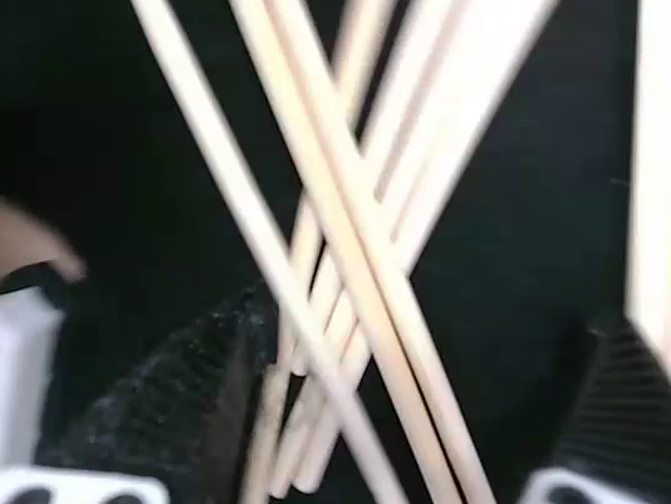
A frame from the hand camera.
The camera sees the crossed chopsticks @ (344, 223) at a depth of 12.0 cm.
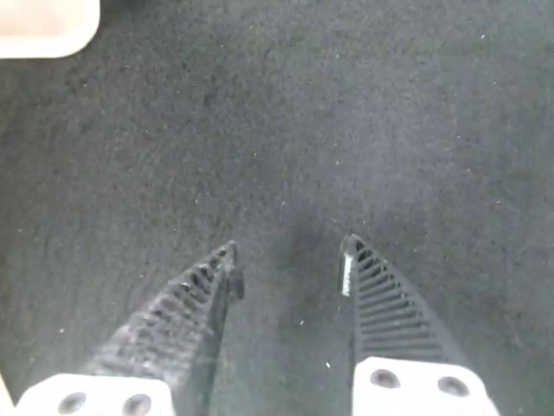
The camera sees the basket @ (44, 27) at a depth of 15.5 cm.
